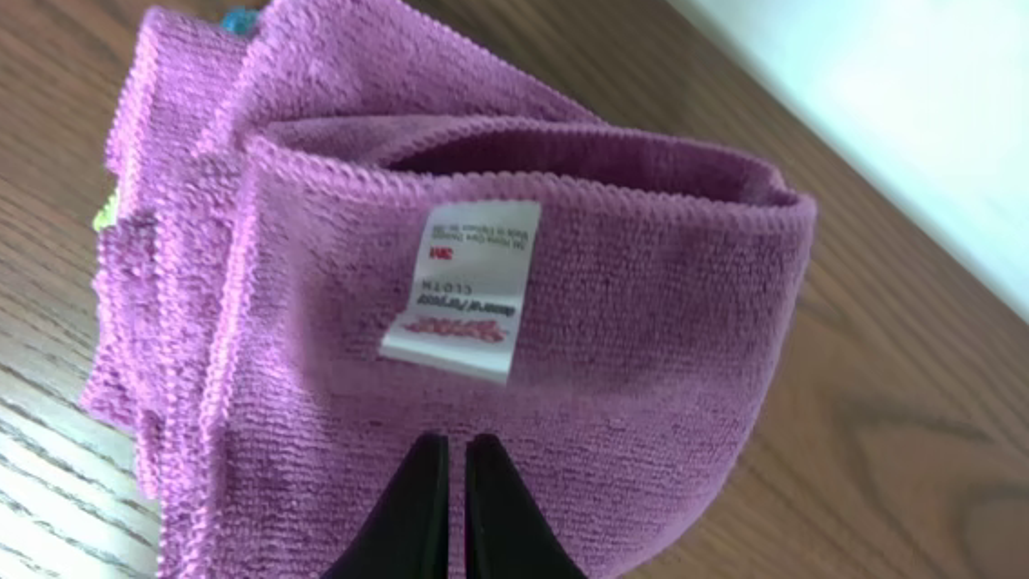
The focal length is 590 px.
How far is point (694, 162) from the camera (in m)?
0.146
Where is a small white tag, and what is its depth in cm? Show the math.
Pixel: (458, 323)
Edges: (443, 369), (481, 201)
Apparent size = √((481 - 443)² + (369 - 201)²) = 172 px
Real size ≈ 3.0 cm
Distance from the camera = focal length · real size / apparent size = 590 · 3.0 / 172 = 10.3 cm
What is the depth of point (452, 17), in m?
0.233
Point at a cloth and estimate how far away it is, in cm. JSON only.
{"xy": [273, 176], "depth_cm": 9.7}
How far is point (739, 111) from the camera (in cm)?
26.9
